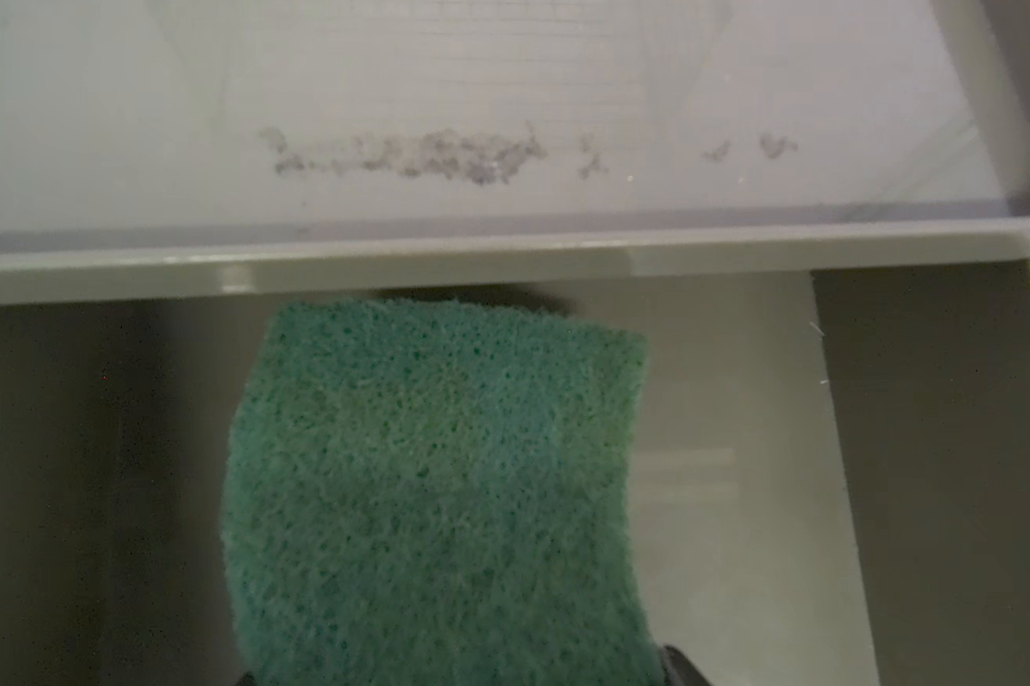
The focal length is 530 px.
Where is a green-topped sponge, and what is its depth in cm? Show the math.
Position in the image: (436, 501)
Opposite edges: (230, 596), (632, 566)
Apparent size = √((632 − 230)² + (596 − 566)²) = 403 px
True size ≈ 6.0 cm
Depth = focal length × true size ÷ apparent size = 530 × 6.0 ÷ 403 = 7.9 cm
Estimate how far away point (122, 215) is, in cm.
8.0
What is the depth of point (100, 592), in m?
0.12
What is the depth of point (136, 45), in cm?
8.9
